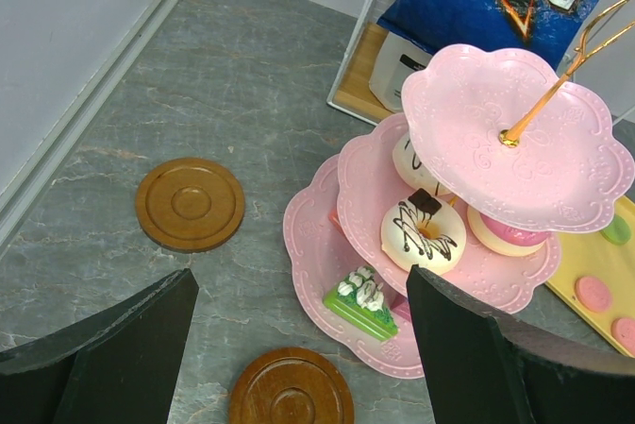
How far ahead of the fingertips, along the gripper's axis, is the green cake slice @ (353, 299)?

0.108 meters more.

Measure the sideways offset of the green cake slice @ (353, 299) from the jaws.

Close to 0.046 meters to the right.

